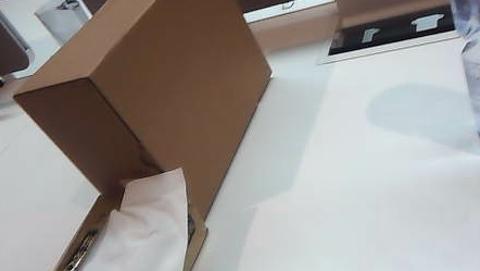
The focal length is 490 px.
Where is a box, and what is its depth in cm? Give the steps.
Position in the image: (152, 90)
Opposite edges: (29, 115), (217, 191)
Size in pixels = sqrt((217 - 29)**2 + (191 - 115)**2) = 203 px
Physical size ~ 17.7 cm
Depth = focal length * physical size / size in pixels = 490 * 17.7 / 203 = 42.7 cm
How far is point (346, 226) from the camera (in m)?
0.387
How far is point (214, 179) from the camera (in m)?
0.474
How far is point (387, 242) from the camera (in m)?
0.362
